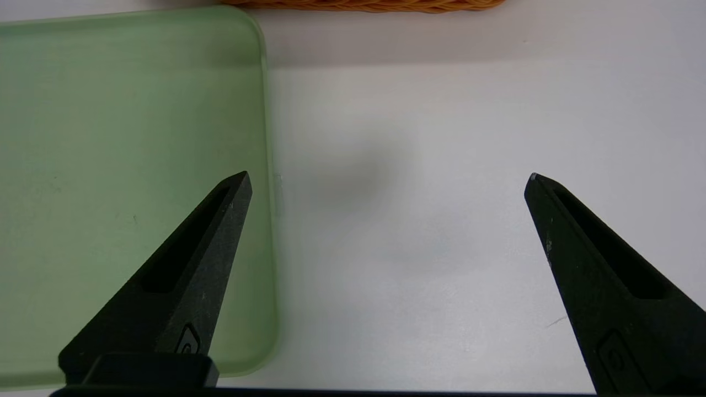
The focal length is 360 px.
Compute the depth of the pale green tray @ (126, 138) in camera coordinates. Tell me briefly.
From the viewpoint of this photo, the pale green tray @ (126, 138) is 272 mm away.

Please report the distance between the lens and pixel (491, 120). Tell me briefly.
Relative to the camera, pixel (491, 120) sits at a depth of 269 mm.

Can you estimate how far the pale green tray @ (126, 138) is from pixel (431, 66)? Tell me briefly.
Measured in 3D, the distance from pixel (431, 66) to the pale green tray @ (126, 138) is 240 mm.

